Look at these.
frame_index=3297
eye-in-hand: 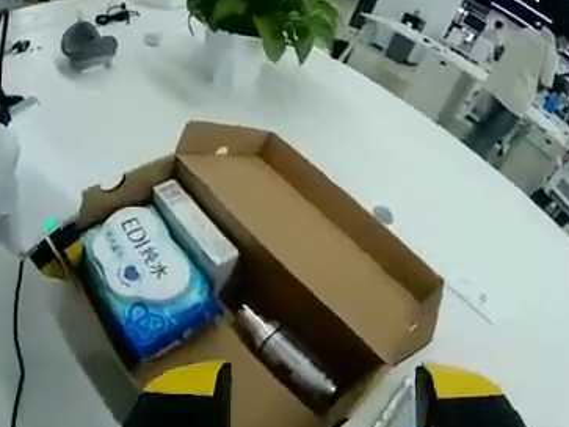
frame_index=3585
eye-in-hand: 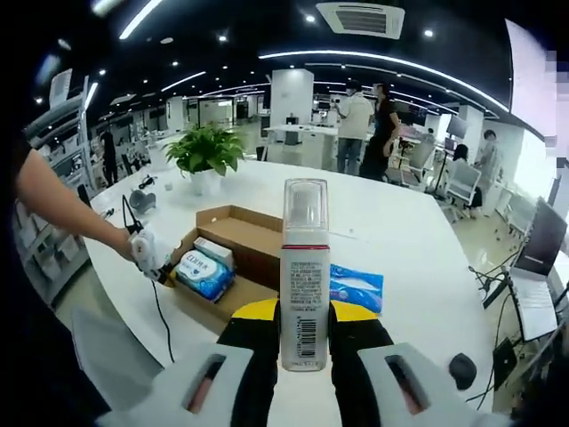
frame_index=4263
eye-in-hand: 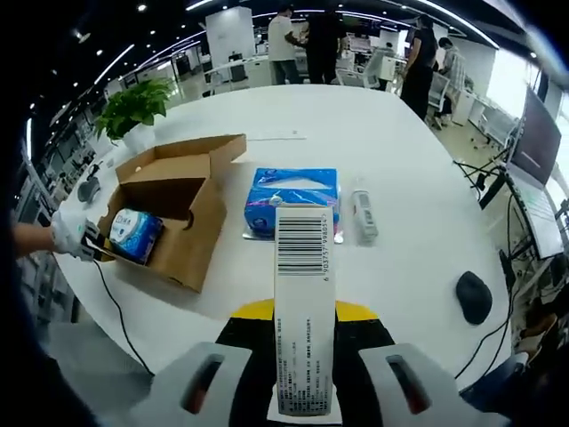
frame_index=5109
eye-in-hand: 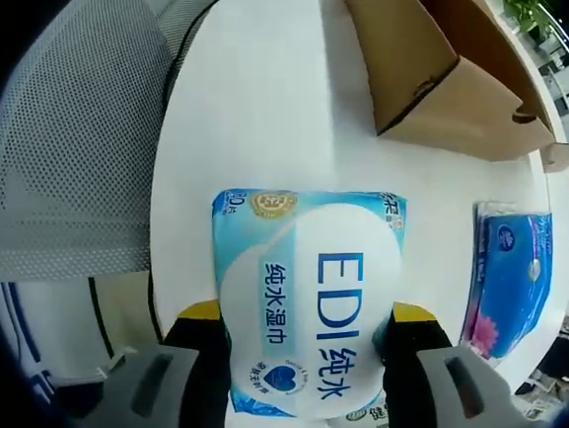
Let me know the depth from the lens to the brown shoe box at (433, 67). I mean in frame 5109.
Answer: 5.9 cm
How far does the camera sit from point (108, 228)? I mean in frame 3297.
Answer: 27.8 cm
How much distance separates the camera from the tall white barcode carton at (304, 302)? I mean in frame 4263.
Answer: 7.8 cm
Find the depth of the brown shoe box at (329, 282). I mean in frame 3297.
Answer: 28.7 cm
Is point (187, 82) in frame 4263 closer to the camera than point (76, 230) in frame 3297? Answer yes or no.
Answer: no
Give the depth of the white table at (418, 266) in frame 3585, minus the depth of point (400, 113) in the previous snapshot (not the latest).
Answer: -11.4 cm
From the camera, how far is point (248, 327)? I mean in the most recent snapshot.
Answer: 7.1 cm
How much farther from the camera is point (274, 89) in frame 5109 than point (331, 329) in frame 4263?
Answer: 6.3 cm
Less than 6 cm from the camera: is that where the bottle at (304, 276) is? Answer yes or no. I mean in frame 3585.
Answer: no
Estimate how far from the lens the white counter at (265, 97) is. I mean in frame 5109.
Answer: 13.6 cm
